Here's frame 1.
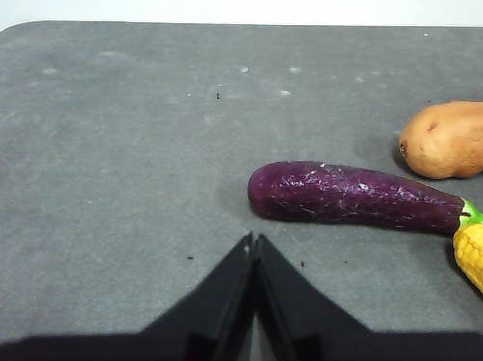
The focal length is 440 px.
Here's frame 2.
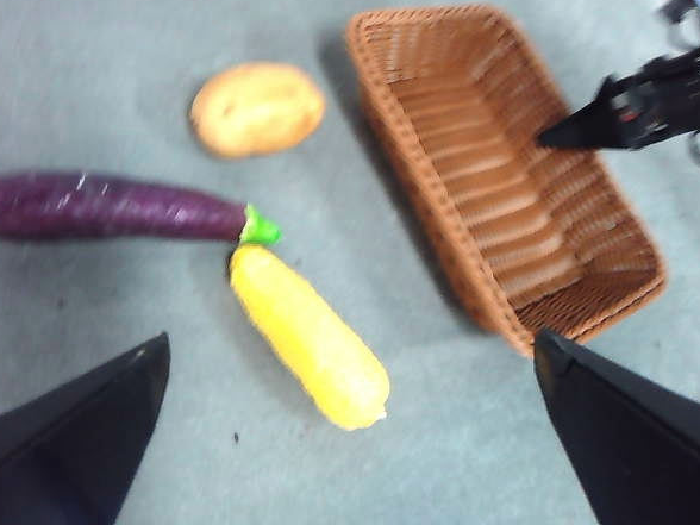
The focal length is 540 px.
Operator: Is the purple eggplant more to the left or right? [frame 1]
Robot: right
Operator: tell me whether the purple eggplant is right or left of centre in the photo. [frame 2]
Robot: left
